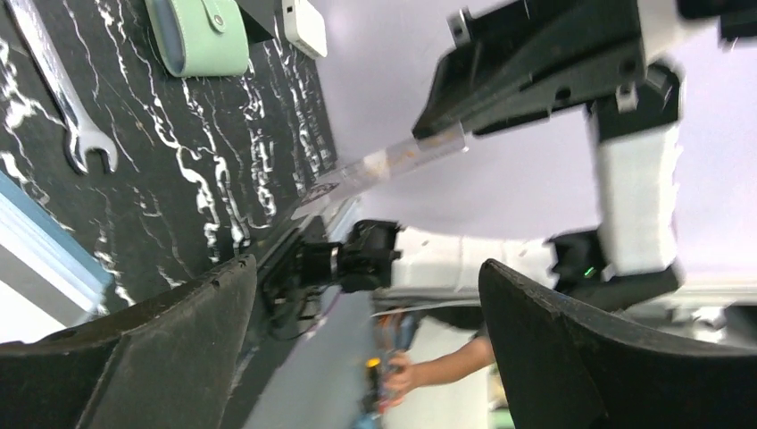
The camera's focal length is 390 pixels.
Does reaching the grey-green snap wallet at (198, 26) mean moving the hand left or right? left
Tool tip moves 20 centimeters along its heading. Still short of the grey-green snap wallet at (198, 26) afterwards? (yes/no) yes
